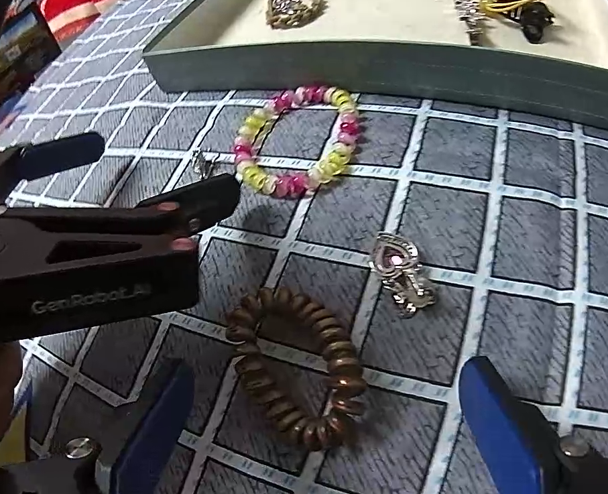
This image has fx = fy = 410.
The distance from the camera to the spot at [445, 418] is 12 centimeters.
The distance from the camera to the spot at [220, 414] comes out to 14 centimeters.
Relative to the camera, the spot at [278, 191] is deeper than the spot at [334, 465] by 6 centimeters.
